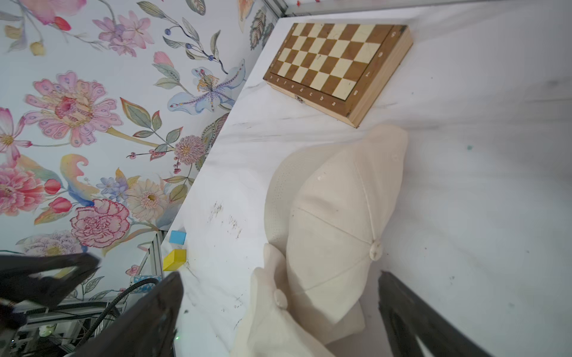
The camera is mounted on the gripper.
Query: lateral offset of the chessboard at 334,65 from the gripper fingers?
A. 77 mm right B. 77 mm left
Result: A.
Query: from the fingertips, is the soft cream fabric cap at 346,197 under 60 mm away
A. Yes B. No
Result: B.
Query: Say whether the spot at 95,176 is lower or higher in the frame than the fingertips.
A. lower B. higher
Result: B.
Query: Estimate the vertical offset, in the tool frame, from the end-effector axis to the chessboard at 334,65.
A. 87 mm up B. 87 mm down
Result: A.
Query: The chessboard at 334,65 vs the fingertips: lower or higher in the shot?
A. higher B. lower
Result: A.
